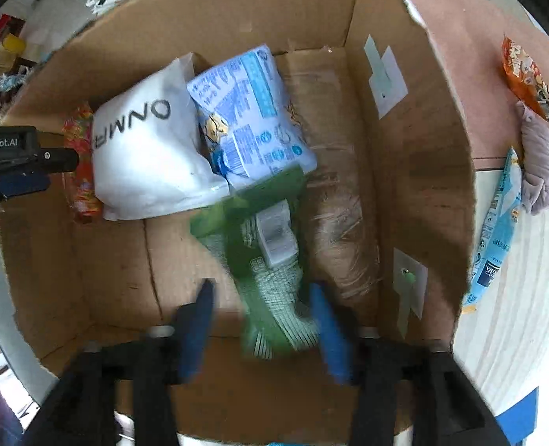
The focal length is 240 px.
Prompt: From this vantage point, how far off is pixel (79, 77)? Roughly is fine.
Response: 0.11 m.

Prompt: Quick check: how far is pixel (231, 398) from pixel (307, 328)? Roughly is fine.
Response: 0.07 m.

Prompt: Could you tell me how far apart pixel (307, 97) and pixel (365, 272) really are? Roughly is fine.
Response: 0.13 m.

Prompt: How far off is pixel (365, 272) from whoever took this picture? Roughly is fine.
Response: 0.16 m.

Prompt: Of pixel (307, 97) and pixel (307, 328), which is a longer way from the camera?
Response: Pixel (307, 97).

